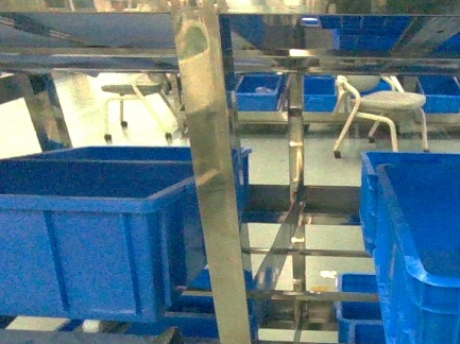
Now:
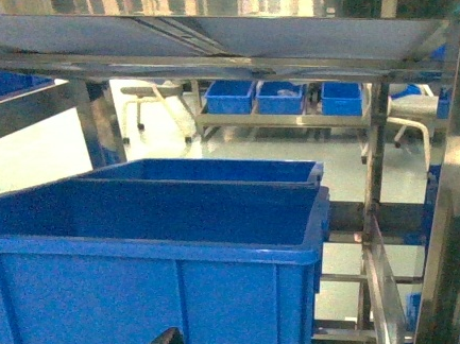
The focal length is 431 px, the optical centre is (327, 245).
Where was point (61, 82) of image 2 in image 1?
[6, 75]
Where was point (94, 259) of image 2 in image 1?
out of view
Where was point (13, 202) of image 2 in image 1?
out of view
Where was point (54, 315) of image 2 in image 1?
out of view
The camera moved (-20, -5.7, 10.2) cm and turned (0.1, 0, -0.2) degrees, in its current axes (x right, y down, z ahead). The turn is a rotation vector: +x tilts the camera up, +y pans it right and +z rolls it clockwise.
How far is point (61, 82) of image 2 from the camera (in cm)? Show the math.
Match in image 1: (6, 75)
Lens distortion: small
Without the rotation = (6, 75) rotated by (-0.1, 0, 0.2) degrees = (7, 75)
Parallax in x = 7 − 61 = -54 px
Pixels from centre = 7 − 327 = -320 px
Depth = (focal length × move right − pixels from centre × move ahead) ÷ parallax = (431 × (-20) − (-320) × 10.2) ÷ (-54) = (-8620 − (-3264)) ÷ (-54) = -5356 ÷ (-54) = 99.2 cm
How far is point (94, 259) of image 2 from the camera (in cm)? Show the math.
Match in image 1: out of view, so can't triangulate
Depth by eye ≈ 43.6 cm
